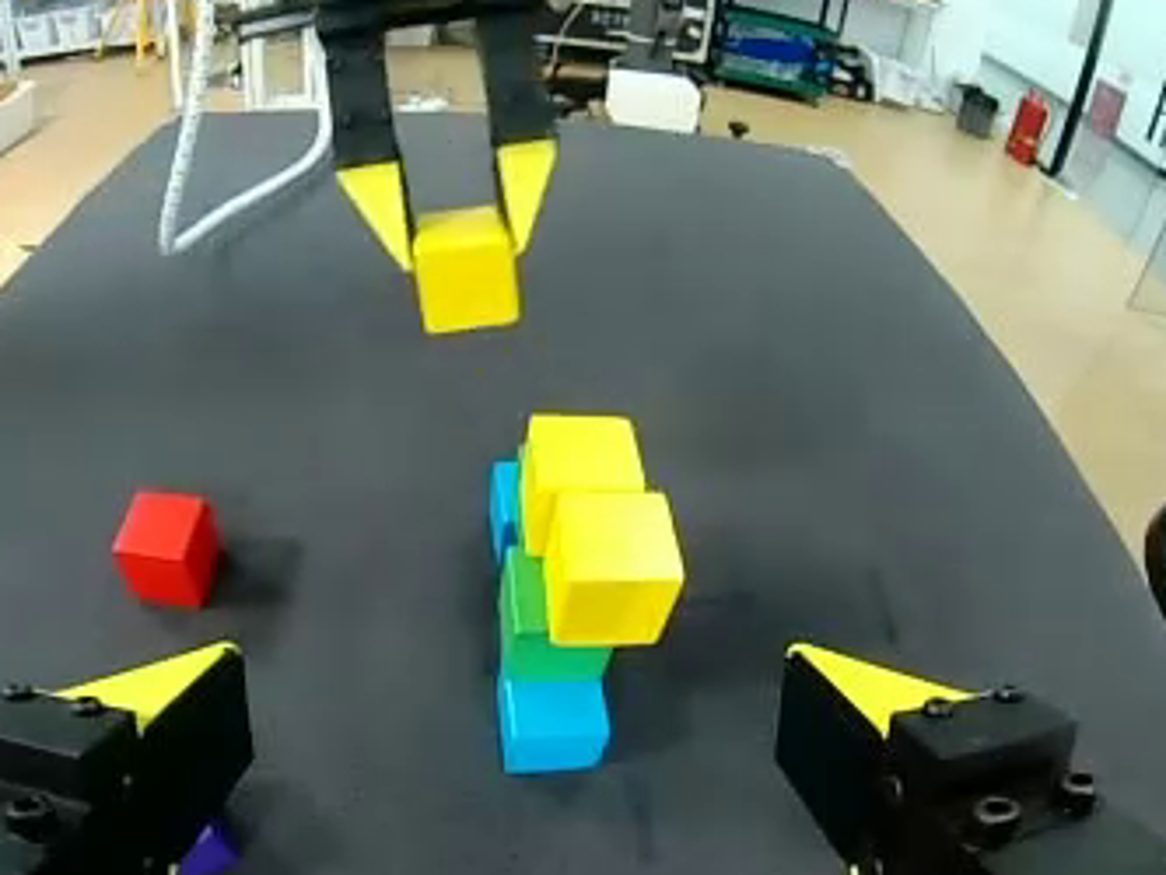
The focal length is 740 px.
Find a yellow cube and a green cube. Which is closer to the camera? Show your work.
Yellow cube: at (614, 547), depth ≈ 18.1 cm
Green cube: at (530, 659), depth ≈ 20.4 cm
Comparison: 18.1 < 20.4
Closer to the camera: yellow cube
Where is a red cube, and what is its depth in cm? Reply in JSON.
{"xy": [162, 547], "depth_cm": 23.3}
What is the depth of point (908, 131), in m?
3.60
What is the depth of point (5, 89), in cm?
253.5
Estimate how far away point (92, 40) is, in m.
3.56
